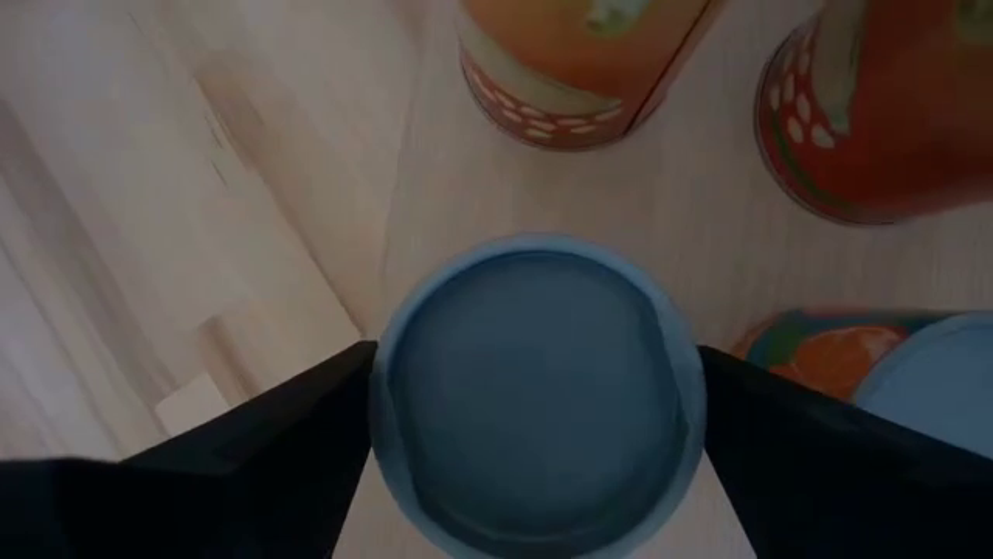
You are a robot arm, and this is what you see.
How far does the grey-blue-topped can at (534, 395) sit from the gripper fingertips?
-> 11 mm
